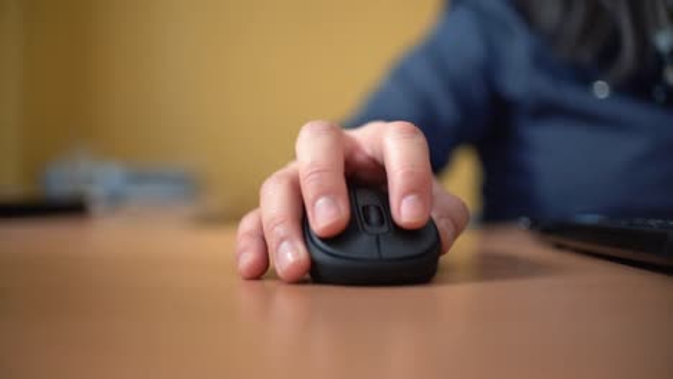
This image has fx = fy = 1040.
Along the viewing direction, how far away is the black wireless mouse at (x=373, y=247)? 47.1 cm.
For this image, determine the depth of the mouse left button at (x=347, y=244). 47.3 cm.
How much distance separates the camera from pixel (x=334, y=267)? 47.2 cm.
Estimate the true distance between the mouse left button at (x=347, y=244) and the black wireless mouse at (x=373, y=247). 1.2 cm.
